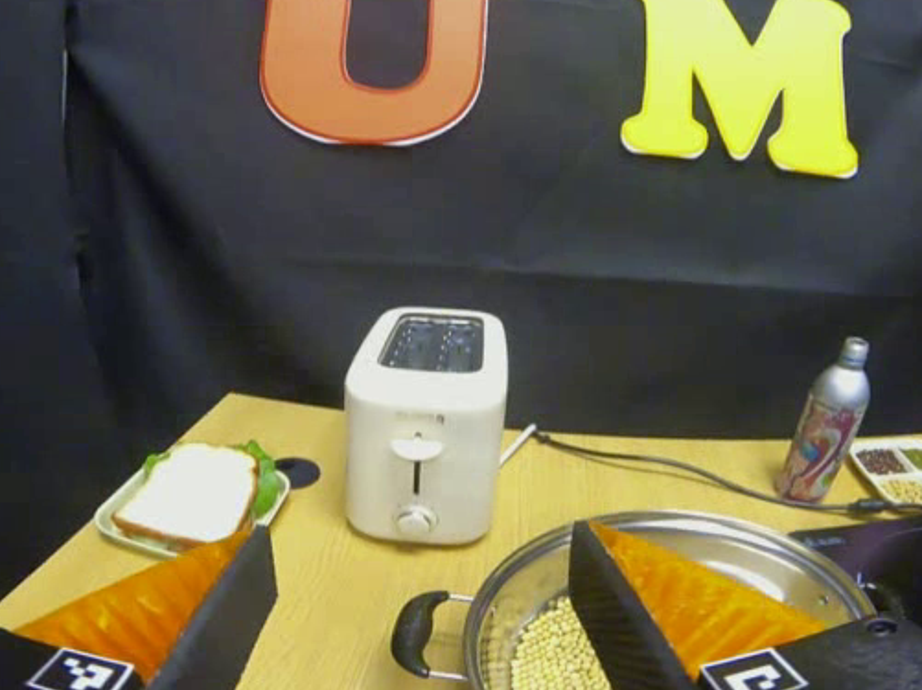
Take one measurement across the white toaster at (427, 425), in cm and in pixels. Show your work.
Real size ≈ 10.4 cm
Endpoints: (347, 419), (501, 431)
Apparent size = √((501 - 347)² + (431 - 419)²) = 154 px
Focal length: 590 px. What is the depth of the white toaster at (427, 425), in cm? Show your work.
Distance = focal length × real size / apparent size = 590 × 10.4 / 154 = 39.8 cm
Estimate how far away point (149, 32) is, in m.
0.580
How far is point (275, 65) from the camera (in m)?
0.595
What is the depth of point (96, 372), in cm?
67.0
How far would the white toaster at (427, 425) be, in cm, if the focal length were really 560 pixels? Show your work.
Distance = focal length × real size / apparent size = 560 × 10.4 / 154 = 37.8 cm
